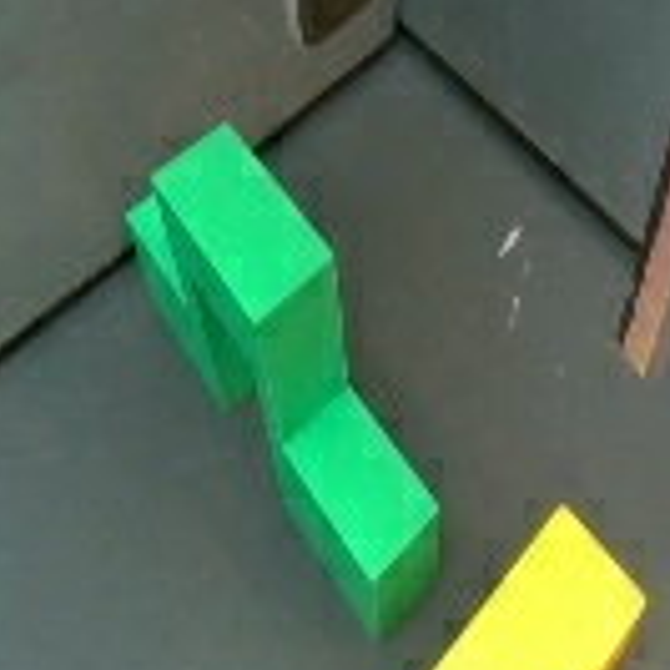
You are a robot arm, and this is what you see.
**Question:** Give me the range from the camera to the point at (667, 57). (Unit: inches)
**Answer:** around 12.9 in

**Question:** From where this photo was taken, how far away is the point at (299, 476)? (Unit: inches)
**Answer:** around 10.9 in

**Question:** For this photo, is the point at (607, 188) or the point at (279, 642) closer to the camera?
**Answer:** the point at (279, 642)

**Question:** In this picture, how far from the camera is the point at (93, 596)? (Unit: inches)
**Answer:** around 12.2 in

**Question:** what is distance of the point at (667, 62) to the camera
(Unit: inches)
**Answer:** around 12.9 in

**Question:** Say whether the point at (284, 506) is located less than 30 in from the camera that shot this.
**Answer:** yes

